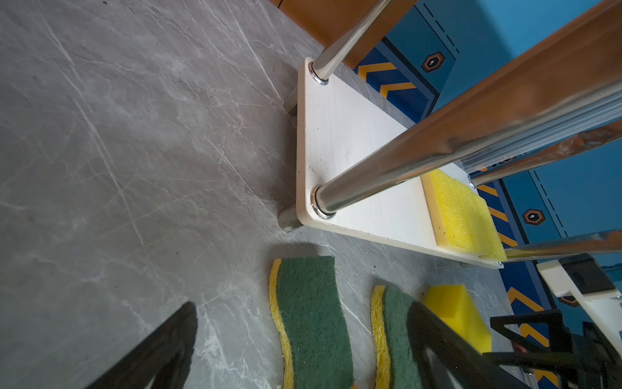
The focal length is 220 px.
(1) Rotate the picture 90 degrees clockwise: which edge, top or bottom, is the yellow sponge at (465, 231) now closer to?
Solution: Bottom
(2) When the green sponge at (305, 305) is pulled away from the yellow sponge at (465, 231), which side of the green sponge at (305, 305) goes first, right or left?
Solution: Left
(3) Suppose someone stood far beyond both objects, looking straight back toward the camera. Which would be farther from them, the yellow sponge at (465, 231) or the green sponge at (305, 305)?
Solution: The green sponge
